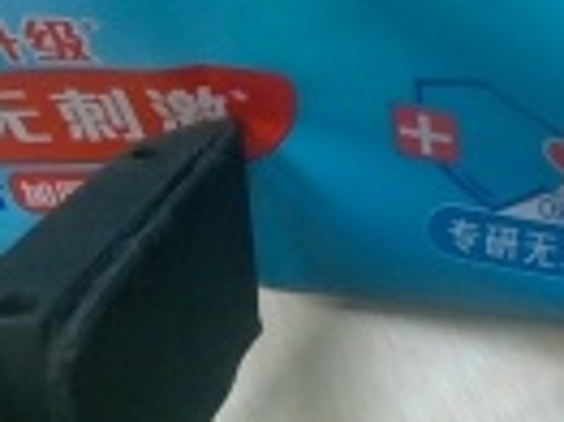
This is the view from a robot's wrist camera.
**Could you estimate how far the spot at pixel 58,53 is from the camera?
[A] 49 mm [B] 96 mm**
B

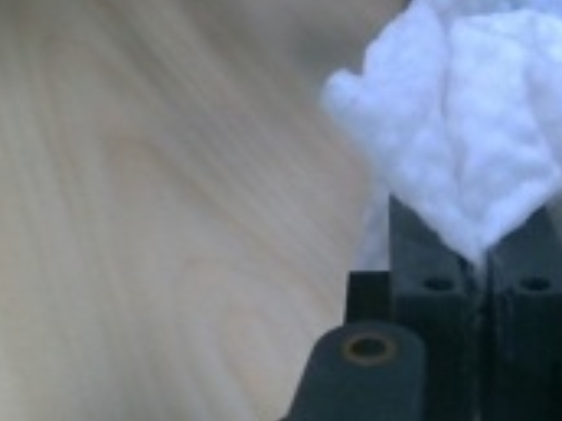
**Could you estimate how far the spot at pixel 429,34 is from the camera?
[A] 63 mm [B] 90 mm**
B

